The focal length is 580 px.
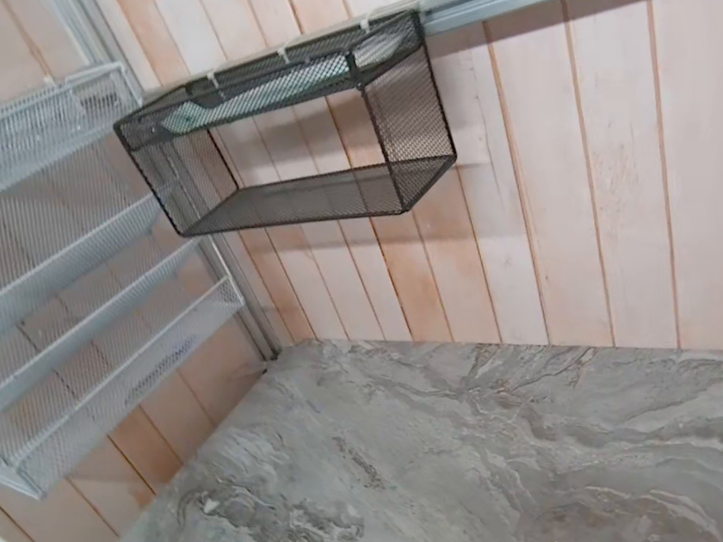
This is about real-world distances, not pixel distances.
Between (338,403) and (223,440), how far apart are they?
0.565 feet

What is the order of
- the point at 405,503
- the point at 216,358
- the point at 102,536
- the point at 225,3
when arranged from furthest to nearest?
the point at 216,358
the point at 102,536
the point at 225,3
the point at 405,503

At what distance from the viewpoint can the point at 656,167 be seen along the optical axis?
20.64 inches

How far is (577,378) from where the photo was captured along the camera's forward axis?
61.5cm

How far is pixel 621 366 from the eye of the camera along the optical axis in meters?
0.600

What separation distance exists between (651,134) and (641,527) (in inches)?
12.82

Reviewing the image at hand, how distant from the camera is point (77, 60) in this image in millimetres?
805

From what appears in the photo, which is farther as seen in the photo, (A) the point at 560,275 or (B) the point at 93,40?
(B) the point at 93,40

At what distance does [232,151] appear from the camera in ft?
2.679

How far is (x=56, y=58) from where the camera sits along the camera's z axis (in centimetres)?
78.8

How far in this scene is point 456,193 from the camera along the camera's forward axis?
660mm

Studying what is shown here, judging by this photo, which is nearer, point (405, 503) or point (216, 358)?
point (405, 503)

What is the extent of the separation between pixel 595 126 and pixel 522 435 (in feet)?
0.972

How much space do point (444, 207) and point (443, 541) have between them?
1.141 feet

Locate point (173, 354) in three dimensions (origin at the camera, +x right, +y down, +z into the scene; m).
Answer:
(-0.232, 0.102, 0.747)

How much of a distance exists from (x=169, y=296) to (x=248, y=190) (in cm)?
19.1

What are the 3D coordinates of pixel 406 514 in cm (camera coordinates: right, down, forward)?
(4.5, 23.1, 55.4)

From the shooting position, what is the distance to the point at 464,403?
2.154 ft

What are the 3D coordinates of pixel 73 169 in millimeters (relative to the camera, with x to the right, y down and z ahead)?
(-354, -112, 788)

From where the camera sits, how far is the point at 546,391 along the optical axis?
61.5 centimetres

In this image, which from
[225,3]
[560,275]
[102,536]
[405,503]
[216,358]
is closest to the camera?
[405,503]

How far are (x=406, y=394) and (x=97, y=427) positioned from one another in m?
0.352

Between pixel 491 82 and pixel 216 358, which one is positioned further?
pixel 216 358
